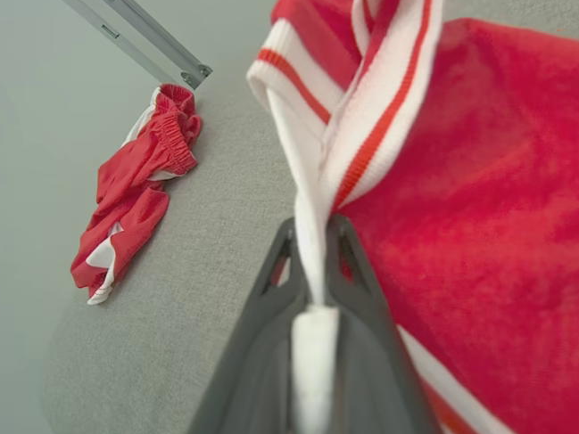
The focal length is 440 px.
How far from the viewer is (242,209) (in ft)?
1.119

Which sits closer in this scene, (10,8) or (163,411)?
(163,411)

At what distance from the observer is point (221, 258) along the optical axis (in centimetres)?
32.9

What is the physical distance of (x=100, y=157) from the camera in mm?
923

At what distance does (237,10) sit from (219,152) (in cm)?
60.8

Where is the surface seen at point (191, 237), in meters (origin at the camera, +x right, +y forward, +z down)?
(-0.083, 0.377, 0.017)

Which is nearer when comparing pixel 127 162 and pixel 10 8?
pixel 127 162

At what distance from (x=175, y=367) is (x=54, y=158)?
707 millimetres

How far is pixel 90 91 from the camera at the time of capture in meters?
0.904

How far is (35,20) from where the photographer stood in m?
0.836

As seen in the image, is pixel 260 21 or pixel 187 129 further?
pixel 260 21

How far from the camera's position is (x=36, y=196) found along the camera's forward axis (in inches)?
33.34

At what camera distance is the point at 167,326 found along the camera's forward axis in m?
0.341

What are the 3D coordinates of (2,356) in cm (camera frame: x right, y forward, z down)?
(-52.3, 81.7, 25.5)

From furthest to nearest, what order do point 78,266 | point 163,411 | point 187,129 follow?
point 187,129, point 78,266, point 163,411

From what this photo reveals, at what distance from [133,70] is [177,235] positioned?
0.705 m

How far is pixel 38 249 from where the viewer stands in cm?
85.6

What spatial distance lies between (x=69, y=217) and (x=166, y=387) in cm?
68.6

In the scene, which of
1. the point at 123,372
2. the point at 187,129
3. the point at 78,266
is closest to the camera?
the point at 123,372

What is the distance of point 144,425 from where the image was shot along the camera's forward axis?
1.025 feet

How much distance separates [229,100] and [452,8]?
0.256 meters

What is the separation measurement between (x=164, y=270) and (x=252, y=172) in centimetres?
11.4

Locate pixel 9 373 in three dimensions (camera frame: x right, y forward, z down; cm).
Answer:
(-51.7, 83.0, 29.0)
